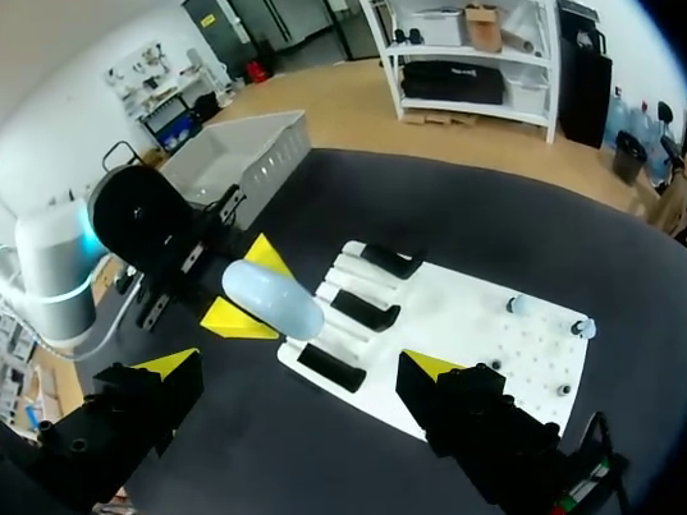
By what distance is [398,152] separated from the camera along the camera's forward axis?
1.642 metres

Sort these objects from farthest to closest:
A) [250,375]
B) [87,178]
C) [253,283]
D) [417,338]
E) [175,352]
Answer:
1. [87,178]
2. [175,352]
3. [250,375]
4. [417,338]
5. [253,283]

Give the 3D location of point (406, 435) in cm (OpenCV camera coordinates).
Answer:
(5.8, 15.1, 19.2)

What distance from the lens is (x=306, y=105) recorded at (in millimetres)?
2495

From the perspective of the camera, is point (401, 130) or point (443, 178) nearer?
point (443, 178)

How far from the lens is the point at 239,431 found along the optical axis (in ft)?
0.741

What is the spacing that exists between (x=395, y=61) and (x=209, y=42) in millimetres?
3811

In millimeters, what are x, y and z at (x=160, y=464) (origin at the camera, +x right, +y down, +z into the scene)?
(-223, 270, 209)

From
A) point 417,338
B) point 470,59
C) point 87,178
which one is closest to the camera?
point 417,338

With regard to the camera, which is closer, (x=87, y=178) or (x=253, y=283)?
(x=253, y=283)

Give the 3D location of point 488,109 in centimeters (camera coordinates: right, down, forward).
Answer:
(101.2, -99.0, 144.6)

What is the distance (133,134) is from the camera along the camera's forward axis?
281.5cm

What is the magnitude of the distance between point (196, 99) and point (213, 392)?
15.721 ft

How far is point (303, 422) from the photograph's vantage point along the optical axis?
0.220 meters

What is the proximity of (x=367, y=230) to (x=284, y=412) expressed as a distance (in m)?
0.227

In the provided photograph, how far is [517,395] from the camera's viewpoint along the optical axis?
176 mm

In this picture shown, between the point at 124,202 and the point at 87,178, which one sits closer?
the point at 124,202

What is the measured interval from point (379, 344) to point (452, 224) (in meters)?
0.164

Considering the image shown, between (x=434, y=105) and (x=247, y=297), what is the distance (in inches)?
79.59

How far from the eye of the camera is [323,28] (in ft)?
9.010

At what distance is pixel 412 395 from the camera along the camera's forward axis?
0.096m

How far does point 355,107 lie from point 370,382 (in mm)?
2418

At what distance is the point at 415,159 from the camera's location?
1.275 ft
